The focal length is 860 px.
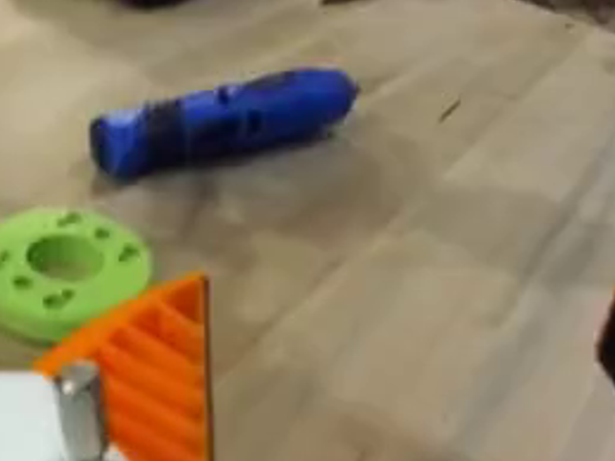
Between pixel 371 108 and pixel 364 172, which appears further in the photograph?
pixel 371 108

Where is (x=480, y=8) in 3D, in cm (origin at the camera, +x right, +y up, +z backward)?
(17.4, 22.6, -92.8)

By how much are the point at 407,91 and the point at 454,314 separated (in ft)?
0.915

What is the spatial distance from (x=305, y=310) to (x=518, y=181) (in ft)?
0.787

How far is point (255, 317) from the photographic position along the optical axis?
44.1cm

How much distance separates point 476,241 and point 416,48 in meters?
0.299

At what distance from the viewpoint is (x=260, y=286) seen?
1.517ft

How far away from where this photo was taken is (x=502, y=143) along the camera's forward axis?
67.3 centimetres

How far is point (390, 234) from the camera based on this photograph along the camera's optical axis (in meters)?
0.535

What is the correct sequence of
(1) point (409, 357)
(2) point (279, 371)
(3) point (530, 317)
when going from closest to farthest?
1. (2) point (279, 371)
2. (1) point (409, 357)
3. (3) point (530, 317)

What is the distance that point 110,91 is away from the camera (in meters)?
0.604

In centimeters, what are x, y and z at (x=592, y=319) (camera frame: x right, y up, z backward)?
(16.0, -5.1, -51.2)

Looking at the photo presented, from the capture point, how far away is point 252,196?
0.534m

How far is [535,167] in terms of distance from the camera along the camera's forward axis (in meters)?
0.652

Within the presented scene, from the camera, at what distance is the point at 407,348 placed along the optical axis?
45.0 cm

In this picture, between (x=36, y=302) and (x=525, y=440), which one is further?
(x=525, y=440)

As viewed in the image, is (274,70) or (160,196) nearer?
(160,196)

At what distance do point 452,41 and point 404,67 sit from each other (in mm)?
94

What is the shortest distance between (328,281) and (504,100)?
32.9 centimetres

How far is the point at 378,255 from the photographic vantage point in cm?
51.3

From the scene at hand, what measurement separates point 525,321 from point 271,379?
0.164m

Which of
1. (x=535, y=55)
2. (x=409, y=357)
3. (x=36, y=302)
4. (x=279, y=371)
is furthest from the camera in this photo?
(x=535, y=55)

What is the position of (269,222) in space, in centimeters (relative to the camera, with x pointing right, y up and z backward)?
(-2.3, 0.5, -51.4)
